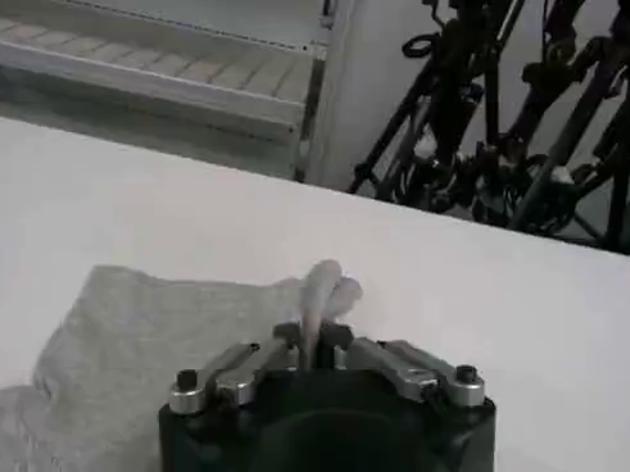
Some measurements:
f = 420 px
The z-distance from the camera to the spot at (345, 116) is 112.4 cm.
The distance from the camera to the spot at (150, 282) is 23.3 cm.
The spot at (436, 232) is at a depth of 34.6 cm.
